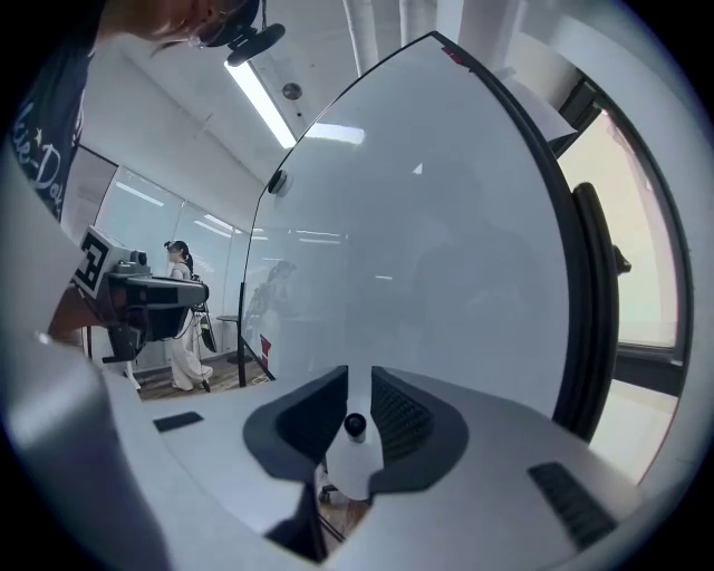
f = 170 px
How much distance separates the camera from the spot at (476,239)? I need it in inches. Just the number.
5.1
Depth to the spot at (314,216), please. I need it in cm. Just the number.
35.4
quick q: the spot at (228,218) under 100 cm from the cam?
nope
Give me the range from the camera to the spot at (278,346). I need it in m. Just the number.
0.427
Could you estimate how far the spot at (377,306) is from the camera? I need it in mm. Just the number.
207
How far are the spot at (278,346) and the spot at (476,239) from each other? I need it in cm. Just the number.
49.2
